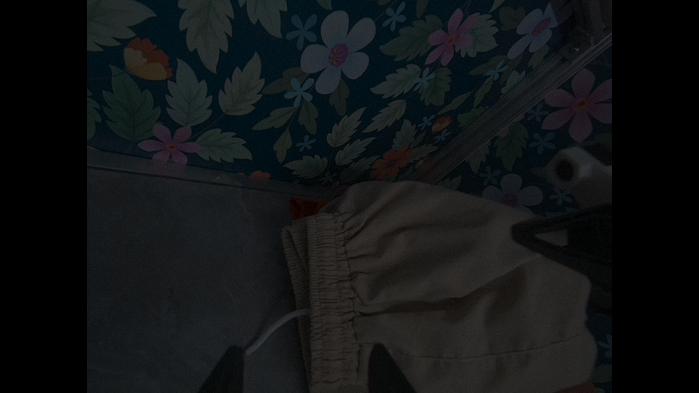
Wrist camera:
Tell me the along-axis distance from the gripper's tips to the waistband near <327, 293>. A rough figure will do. 5 inches
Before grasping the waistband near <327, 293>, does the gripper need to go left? no
